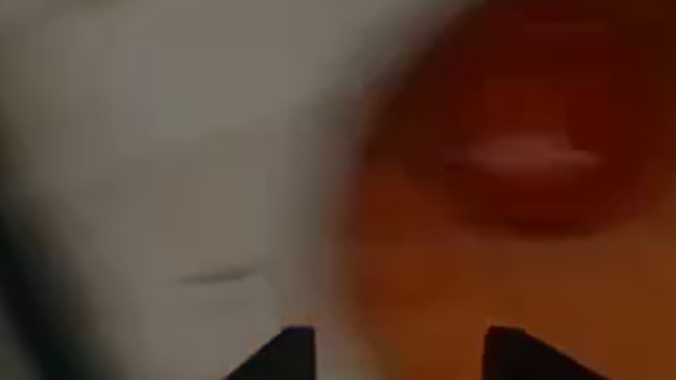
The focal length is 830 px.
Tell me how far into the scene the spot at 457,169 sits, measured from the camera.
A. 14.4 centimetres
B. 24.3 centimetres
B. 24.3 centimetres
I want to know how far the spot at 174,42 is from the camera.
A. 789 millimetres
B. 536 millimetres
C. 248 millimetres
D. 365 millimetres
C. 248 millimetres
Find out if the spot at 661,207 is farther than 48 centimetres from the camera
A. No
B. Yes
A. No
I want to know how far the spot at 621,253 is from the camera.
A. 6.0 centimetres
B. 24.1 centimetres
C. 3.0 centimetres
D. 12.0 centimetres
B. 24.1 centimetres
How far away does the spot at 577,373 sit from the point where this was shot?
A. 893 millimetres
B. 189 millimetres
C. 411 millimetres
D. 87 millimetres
D. 87 millimetres
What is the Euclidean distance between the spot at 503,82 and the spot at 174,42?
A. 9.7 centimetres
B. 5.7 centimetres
A. 9.7 centimetres
